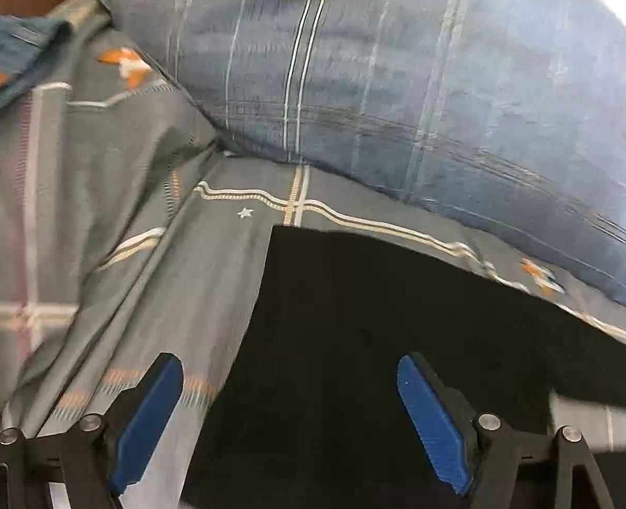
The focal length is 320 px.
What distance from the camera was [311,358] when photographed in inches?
8.75

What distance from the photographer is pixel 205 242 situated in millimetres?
275

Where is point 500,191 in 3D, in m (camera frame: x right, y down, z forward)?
(0.205, -0.070, 0.300)

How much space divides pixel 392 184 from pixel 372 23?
165 millimetres

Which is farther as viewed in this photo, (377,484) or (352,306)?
(352,306)

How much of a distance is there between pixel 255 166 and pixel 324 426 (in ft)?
0.870

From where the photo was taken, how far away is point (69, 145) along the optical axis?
20.5 centimetres

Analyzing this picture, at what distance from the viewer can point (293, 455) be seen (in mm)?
172

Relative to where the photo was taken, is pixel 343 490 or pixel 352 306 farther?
pixel 352 306

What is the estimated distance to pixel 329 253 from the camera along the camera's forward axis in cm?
29.0

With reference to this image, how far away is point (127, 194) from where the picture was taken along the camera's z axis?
25.0 centimetres

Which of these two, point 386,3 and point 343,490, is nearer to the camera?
point 343,490

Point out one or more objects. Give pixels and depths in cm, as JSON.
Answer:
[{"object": "big blue checked pillow", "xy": [409, 59], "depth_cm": 24.5}, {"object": "grey patterned bedsheet", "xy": [107, 252], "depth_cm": 23.0}]

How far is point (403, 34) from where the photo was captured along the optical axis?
232 millimetres

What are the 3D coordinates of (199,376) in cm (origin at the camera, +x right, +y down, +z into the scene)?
(-7.7, 8.3, 19.8)

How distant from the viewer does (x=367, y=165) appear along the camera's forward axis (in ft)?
1.028

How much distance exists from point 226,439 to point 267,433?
1.06 inches

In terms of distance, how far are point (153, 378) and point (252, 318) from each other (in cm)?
15.0
